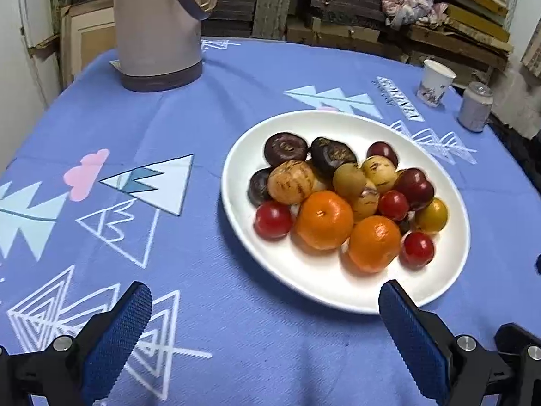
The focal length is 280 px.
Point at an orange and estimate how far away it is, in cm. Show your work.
Pixel: (325, 221)
Endpoints: (303, 241), (344, 200)
Size in pixels = √((344 − 303)² + (241 − 200)²) = 58 px
True size ≈ 4.7 cm
Depth = focal length × true size / size in pixels = 280 × 4.7 / 58 = 22.7 cm
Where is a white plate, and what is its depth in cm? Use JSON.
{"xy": [319, 277], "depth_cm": 22.5}
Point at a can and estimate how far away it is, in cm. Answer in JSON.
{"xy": [476, 106], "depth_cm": 41.9}
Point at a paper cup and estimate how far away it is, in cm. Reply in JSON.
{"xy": [438, 77], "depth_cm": 45.2}
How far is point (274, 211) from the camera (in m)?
0.23
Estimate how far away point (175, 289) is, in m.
0.22
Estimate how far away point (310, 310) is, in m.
0.21
